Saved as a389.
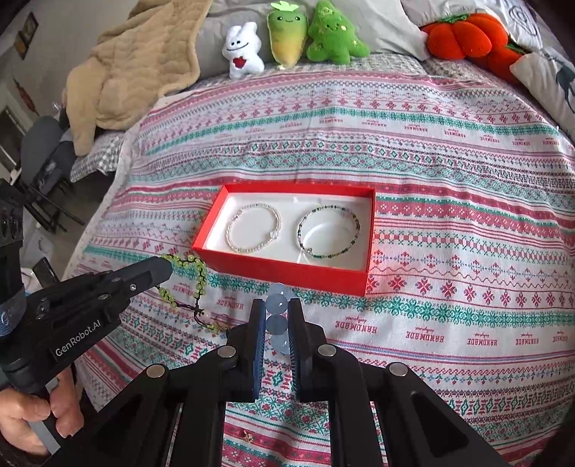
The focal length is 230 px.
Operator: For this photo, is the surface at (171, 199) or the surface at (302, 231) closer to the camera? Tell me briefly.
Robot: Should be the surface at (302, 231).
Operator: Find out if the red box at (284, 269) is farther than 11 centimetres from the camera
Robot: Yes
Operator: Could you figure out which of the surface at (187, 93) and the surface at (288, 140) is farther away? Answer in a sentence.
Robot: My answer is the surface at (187, 93).
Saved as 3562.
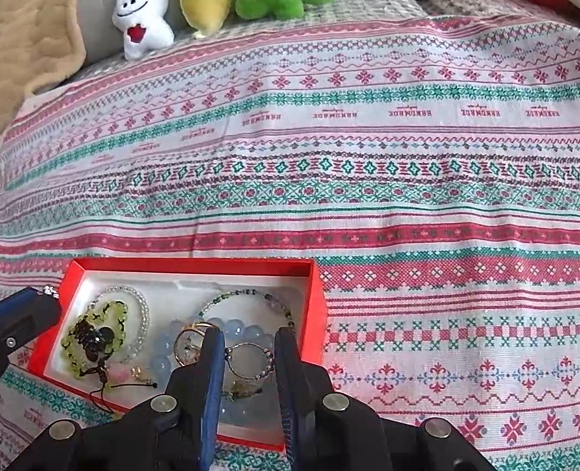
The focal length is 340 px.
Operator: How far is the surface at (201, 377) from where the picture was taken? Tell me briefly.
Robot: Estimated at 8.7 centimetres.
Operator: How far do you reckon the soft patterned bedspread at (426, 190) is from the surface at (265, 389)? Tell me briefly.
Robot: About 18.2 centimetres, straight-line.
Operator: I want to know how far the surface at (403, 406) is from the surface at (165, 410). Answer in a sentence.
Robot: The distance is about 13.7 centimetres.
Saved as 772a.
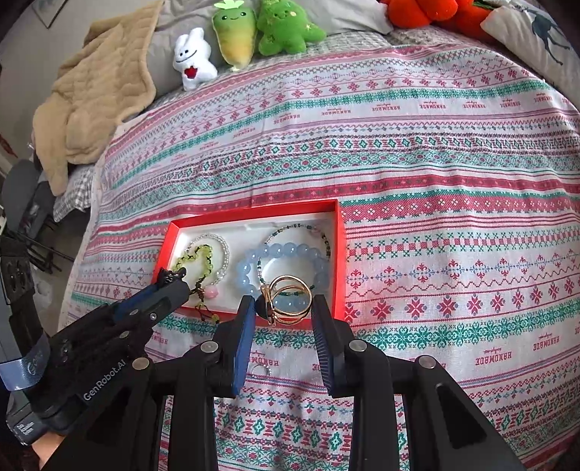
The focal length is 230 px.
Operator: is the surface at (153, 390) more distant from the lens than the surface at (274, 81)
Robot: No
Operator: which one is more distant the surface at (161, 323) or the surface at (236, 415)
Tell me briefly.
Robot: The surface at (161, 323).
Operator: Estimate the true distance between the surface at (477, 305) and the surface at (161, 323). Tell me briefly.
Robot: Around 32.6 centimetres, point to point.
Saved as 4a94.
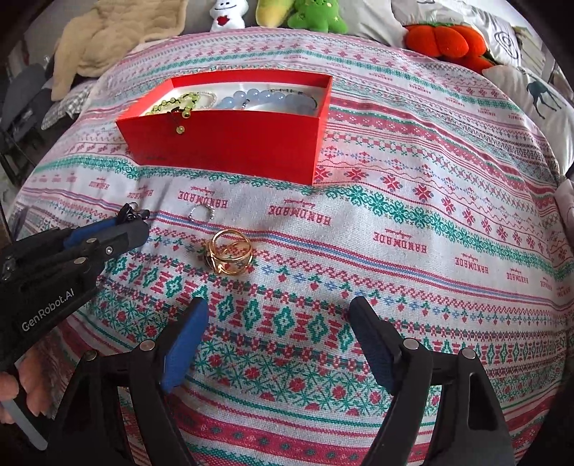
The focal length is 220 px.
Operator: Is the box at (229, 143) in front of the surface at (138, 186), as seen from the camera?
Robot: Yes
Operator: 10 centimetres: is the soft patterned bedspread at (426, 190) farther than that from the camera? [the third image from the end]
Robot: Yes
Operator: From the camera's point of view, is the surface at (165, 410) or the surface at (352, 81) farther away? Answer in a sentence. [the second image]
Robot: The surface at (352, 81) is the farther one.
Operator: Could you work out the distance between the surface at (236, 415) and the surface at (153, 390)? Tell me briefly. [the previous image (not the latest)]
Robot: Just about 15.7 centimetres.
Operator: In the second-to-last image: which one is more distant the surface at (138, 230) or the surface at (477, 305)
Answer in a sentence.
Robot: The surface at (138, 230) is further away.
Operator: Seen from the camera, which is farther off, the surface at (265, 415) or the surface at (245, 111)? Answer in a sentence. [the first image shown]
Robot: That would be the surface at (245, 111).
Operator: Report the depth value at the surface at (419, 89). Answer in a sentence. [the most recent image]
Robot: I'd say 24.5 centimetres.
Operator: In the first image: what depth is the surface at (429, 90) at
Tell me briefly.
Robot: Approximately 31.6 centimetres.
